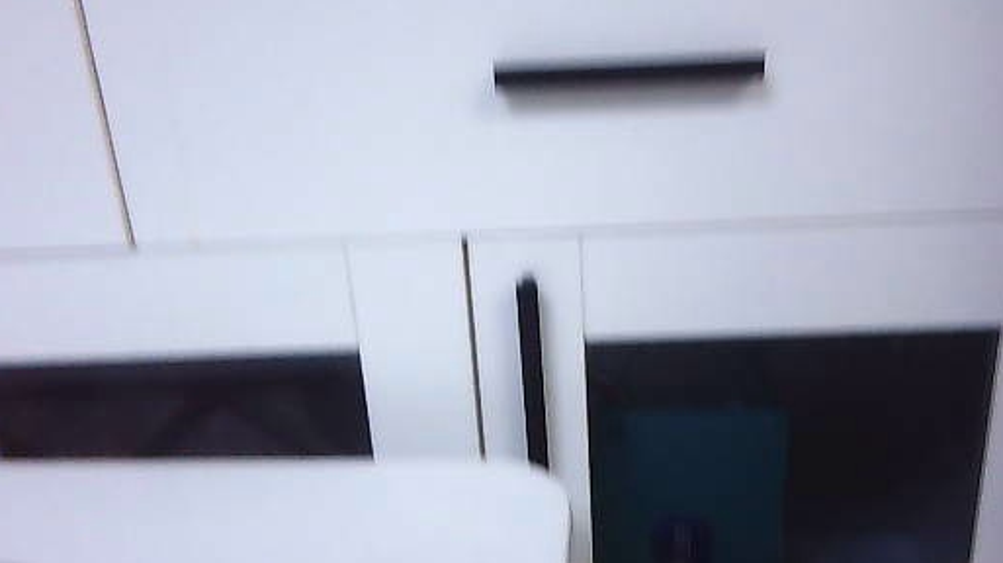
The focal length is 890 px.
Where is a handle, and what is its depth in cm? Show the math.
Location: (724, 67)
Edge pixels: (495, 79), (763, 66)
Size in pixels = √((763 − 495)² + (79 − 66)²) = 268 px
True size ≈ 14.7 cm
Depth = focal length × true size ÷ size in pixels = 890 × 14.7 ÷ 268 = 48.8 cm
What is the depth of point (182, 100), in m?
0.51
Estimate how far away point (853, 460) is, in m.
0.61
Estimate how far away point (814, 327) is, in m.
0.56
